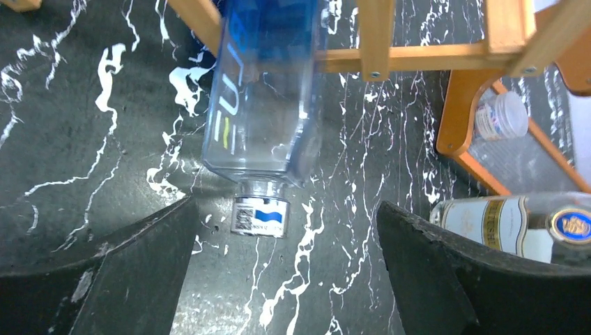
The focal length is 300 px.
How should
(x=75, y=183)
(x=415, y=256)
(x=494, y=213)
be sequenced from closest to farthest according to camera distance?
(x=415, y=256) → (x=75, y=183) → (x=494, y=213)

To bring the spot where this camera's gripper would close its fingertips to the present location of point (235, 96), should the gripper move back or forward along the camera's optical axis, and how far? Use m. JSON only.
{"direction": "forward", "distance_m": 0.027}

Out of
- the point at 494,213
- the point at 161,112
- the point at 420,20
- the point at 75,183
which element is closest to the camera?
the point at 75,183

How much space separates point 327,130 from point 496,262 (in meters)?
0.243

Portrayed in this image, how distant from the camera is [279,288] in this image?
25.4cm

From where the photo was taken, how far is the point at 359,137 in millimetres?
331

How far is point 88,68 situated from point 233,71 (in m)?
0.109

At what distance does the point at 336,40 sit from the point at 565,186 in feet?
1.919

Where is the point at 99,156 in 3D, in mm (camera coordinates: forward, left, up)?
(200, 128, 9)

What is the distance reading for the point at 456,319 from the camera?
0.079 m

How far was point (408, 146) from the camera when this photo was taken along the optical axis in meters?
0.372

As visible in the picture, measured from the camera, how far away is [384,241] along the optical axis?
139mm

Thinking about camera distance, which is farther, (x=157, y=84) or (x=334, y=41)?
(x=334, y=41)

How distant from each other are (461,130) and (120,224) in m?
0.387

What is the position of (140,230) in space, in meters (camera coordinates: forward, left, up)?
(0.101, 0.051, -0.020)

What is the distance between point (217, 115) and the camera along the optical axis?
172 millimetres

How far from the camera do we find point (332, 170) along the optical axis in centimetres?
30.3

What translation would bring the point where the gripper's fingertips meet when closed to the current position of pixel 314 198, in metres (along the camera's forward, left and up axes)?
(0.137, -0.026, -0.009)

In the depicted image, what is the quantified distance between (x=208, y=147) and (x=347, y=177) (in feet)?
0.587

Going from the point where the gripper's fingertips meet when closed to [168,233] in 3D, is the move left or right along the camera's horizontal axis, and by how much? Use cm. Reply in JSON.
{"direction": "left", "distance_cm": 4.4}

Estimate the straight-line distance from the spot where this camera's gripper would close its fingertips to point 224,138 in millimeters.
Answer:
54

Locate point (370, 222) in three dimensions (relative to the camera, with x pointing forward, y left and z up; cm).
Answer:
(31.9, -8.5, -5.6)

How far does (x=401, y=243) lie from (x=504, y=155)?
1.559 feet

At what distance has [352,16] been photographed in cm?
35.5

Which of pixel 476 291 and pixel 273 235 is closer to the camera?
pixel 476 291

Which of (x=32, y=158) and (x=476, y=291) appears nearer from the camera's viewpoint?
(x=476, y=291)

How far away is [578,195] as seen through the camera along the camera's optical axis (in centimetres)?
26.7
